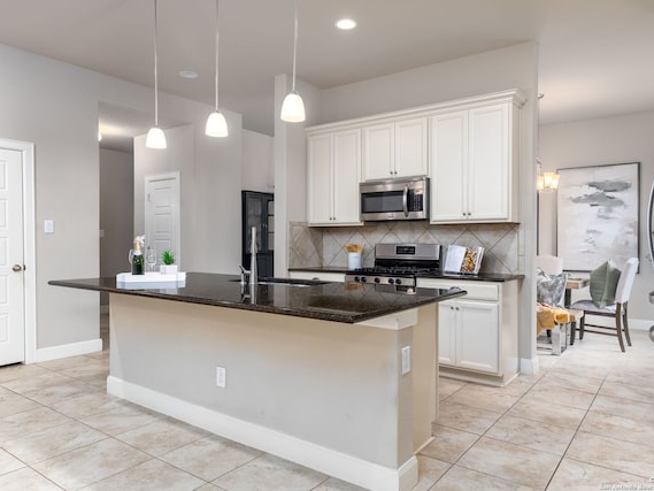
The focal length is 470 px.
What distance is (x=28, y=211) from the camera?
14.5ft

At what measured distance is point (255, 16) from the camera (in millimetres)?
3646

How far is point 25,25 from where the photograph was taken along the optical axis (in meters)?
3.84

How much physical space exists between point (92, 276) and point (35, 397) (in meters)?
1.59

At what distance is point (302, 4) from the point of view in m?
3.43

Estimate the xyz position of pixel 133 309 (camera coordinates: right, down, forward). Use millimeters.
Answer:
(-1363, 454, 3345)

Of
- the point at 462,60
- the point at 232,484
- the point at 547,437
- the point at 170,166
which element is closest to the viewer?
the point at 232,484

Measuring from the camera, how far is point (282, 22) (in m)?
3.74

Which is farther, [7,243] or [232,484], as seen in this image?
[7,243]

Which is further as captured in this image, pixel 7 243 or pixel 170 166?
pixel 170 166

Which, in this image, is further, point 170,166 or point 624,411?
point 170,166

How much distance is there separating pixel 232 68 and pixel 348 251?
2183 mm

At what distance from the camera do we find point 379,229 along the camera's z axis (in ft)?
16.4

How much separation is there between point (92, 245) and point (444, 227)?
358cm

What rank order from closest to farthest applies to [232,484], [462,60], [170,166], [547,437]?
[232,484], [547,437], [462,60], [170,166]

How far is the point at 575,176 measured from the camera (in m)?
6.60

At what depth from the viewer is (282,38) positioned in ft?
13.2

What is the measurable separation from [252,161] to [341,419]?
5.42 metres

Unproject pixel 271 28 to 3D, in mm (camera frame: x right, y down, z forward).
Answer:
(-448, -1769, 3851)

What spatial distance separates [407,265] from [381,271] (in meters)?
0.50

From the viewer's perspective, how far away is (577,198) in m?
6.56

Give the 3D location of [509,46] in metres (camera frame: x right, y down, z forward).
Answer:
(1.62, -1.76, 4.17)

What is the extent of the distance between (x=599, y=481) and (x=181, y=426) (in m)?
2.33
